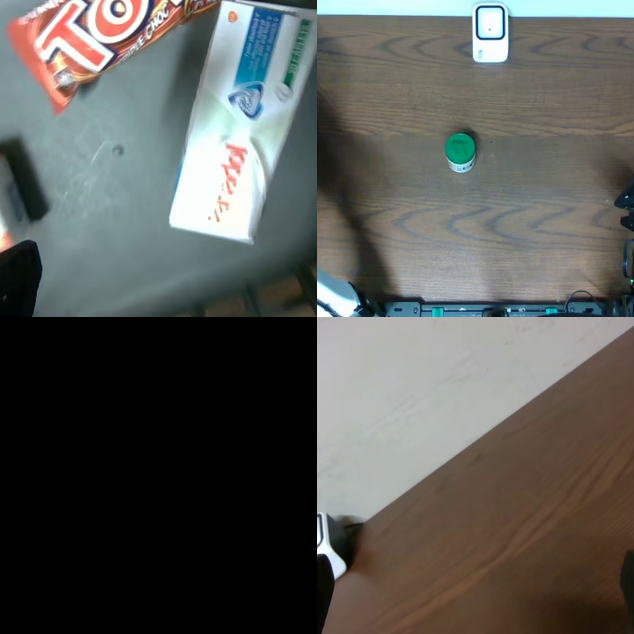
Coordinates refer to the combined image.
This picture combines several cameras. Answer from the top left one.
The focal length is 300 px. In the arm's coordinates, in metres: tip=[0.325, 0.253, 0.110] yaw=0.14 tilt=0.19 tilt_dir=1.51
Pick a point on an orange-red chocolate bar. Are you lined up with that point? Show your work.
Orange-red chocolate bar: at (97, 31)
Where the gripper would land: (175, 178)
Error right in the image ≈ -0.036 m
Error up in the image ≈ 0.074 m
Image right, in the arm's axes = (cos(yaw), sin(yaw)) = (cos(0.14), sin(0.14)) = (0.990, 0.140)
Image up, in the arm's axes = (-sin(yaw), cos(yaw)) = (-0.140, 0.990)
Move = error right × image right + error up × image up = -0.036 × (0.990, 0.140) + 0.074 × (-0.140, 0.990) = (-0.046, 0.068) m
New position = tip + move = (0.325, 0.253) + (-0.046, 0.068) = (0.279, 0.321) m
Length of the move = √((-0.046)² + 0.068²) = 0.082 m
Lined up (within 0.02 m)? 0.082 ≥ 0.02, so no
